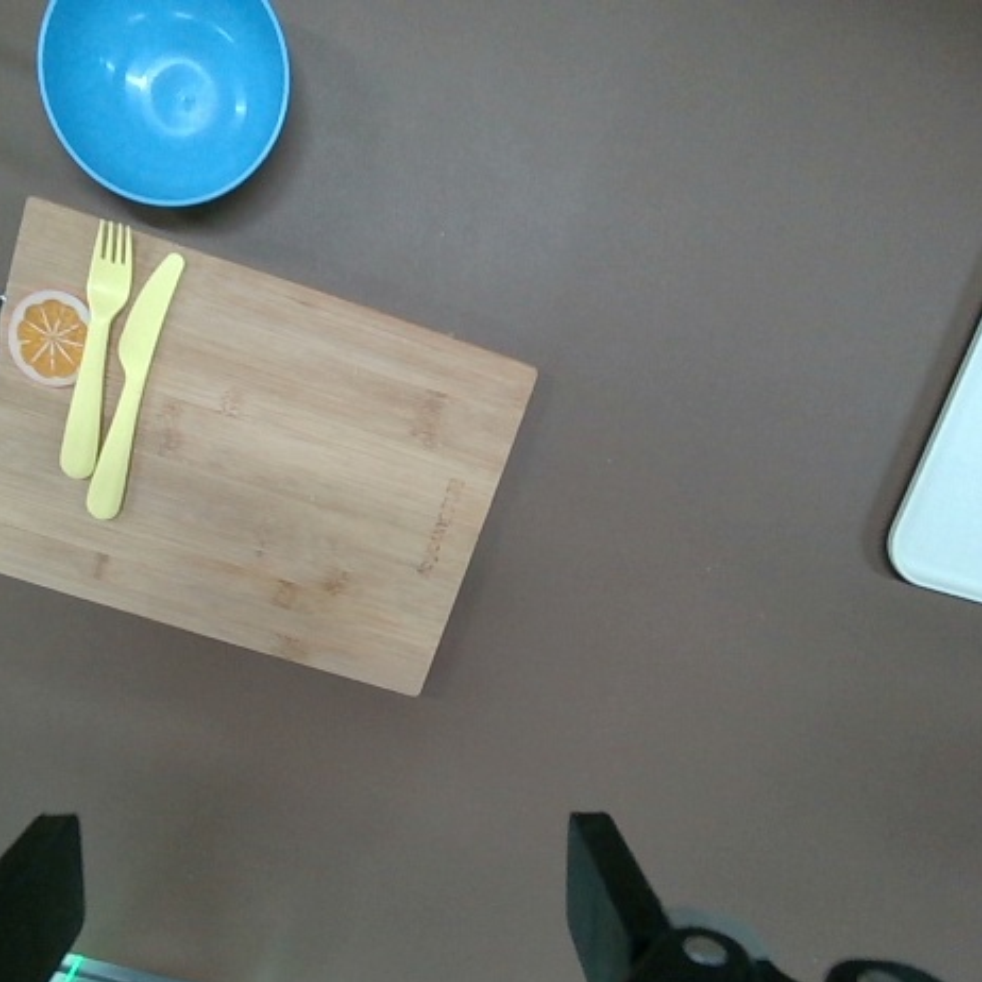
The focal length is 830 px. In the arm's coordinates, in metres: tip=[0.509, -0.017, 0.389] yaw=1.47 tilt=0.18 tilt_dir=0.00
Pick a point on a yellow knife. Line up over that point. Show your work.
Yellow knife: at (139, 341)
Spot straight below the gripper: (351, 460)
Error right in the image ≈ -0.128 m
Error up in the image ≈ 0.077 m
Image right, in the arm's axes = (cos(yaw), sin(yaw)) = (cos(1.47), sin(1.47)) = (0.101, 0.995)
Image up, in the arm's axes = (-sin(yaw), cos(yaw)) = (-0.995, 0.101)
Move = error right × image right + error up × image up = -0.128 × (0.101, 0.995) + 0.077 × (-0.995, 0.101) = (-0.090, -0.120) m
Target = tip + move = (0.509, -0.017) + (-0.090, -0.120) = (0.419, -0.137) m
Distance to move = √((-0.090)² + (-0.120)²) = 0.150 m
Already lined up (within 0.02 m)? 0.150 ≥ 0.02, so no
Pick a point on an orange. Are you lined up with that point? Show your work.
Orange: at (47, 324)
Spot straight below the gripper: (351, 460)
Error right in the image ≈ -0.183 m
Error up in the image ≈ 0.089 m
Image right, in the arm's axes = (cos(yaw), sin(yaw)) = (cos(1.47), sin(1.47)) = (0.101, 0.995)
Image up, in the arm's axes = (-sin(yaw), cos(yaw)) = (-0.995, 0.101)
Move = error right × image right + error up × image up = -0.183 × (0.101, 0.995) + 0.089 × (-0.995, 0.101) = (-0.107, -0.173) m
Target = tip + move = (0.509, -0.017) + (-0.107, -0.173) = (0.402, -0.190) m
Distance to move = √((-0.107)² + (-0.173)²) = 0.203 m
Lined up (within 0.02 m)? 0.203 ≥ 0.02, so no
